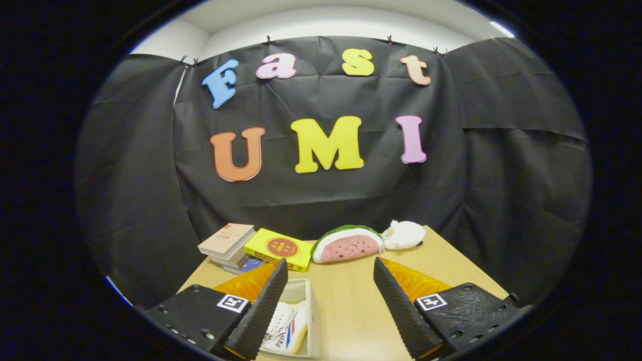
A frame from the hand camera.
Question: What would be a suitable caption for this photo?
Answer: A gripper's two fingers reach over a wooden table of assorted items, with colorful letters on a black curtain behind.

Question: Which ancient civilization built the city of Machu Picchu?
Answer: The Inca

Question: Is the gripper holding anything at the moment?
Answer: No, its fingers are open with nothing held between them.

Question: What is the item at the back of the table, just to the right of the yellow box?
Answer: It is a soft toy shaped like a slice of watermelon.

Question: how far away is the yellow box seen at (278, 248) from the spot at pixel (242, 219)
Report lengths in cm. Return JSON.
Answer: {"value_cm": 40.5}

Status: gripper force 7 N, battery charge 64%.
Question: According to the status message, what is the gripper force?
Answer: 7 N

